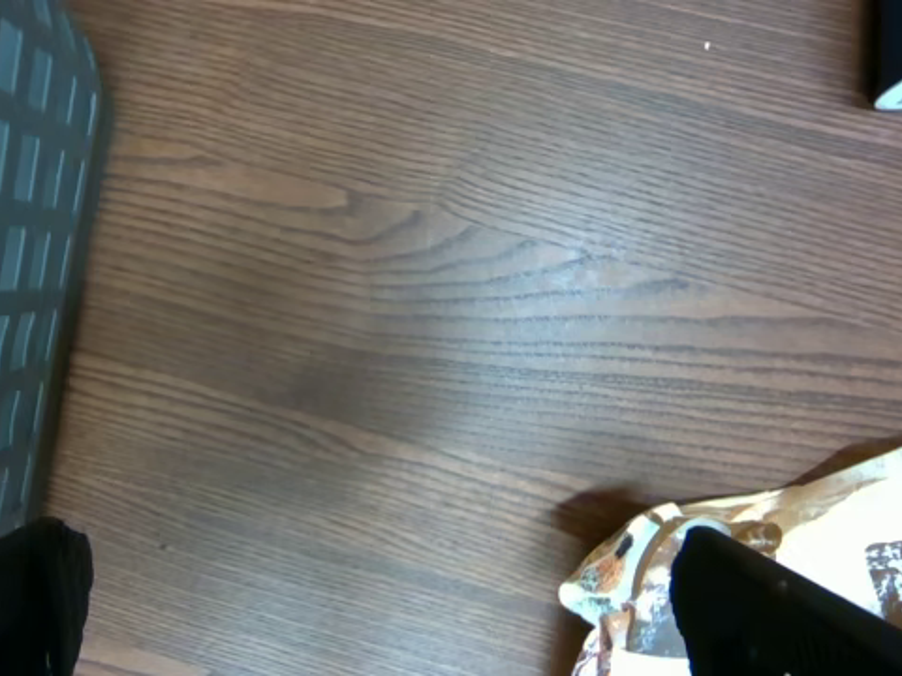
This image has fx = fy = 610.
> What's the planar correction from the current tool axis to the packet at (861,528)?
Right: 25.3 centimeters, down: 15.3 centimeters
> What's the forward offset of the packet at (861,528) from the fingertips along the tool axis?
16.8 centimeters
